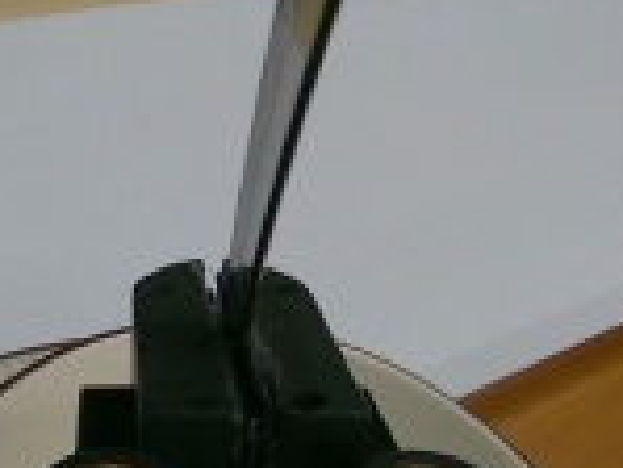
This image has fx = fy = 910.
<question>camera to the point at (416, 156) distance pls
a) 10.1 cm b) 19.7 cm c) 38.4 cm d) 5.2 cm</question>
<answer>c)</answer>
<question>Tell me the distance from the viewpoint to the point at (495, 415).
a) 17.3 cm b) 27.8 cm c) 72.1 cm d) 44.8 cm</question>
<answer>b)</answer>
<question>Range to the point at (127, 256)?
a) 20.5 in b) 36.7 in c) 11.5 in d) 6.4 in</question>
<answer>c)</answer>
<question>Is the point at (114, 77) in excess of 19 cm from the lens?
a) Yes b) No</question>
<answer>a)</answer>
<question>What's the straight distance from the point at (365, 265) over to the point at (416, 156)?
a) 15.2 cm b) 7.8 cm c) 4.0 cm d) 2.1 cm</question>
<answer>b)</answer>
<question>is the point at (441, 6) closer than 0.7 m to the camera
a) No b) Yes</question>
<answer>b)</answer>
